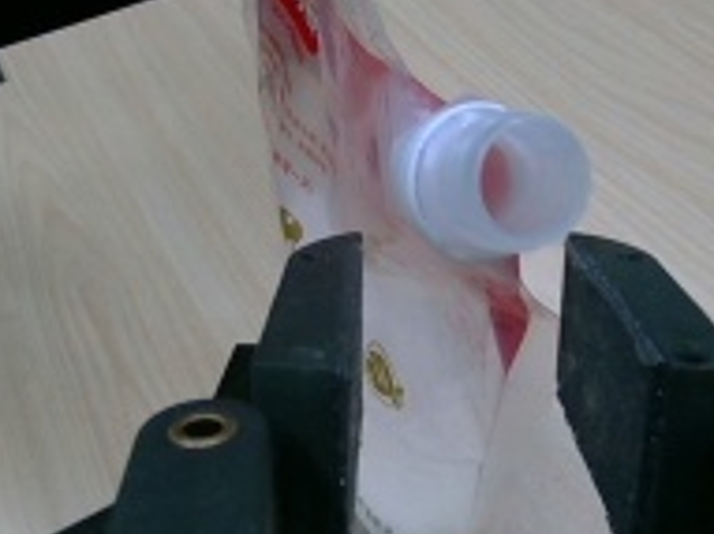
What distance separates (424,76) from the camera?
0.433 metres

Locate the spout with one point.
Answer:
(495, 177)

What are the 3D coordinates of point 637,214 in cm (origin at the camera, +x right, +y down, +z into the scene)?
(12.5, -2.3, 35.5)

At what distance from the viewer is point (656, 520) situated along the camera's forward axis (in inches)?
3.04

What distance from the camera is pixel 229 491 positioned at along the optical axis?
2.43 inches

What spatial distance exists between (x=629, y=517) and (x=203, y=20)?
1.492 feet

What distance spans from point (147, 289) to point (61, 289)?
38 millimetres

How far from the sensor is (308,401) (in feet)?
0.238

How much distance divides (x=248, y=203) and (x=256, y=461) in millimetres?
319

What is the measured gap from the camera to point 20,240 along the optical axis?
373mm

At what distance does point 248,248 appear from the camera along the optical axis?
1.179 feet

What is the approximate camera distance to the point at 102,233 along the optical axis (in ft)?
1.222

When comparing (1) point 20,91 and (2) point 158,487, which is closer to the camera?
(2) point 158,487

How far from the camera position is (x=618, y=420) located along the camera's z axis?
8.1 cm

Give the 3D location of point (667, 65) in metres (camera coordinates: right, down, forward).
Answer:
(0.166, -0.108, 0.424)

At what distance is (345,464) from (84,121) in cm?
39.4

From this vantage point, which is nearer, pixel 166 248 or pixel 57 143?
pixel 166 248

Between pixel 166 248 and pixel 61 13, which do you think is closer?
pixel 166 248
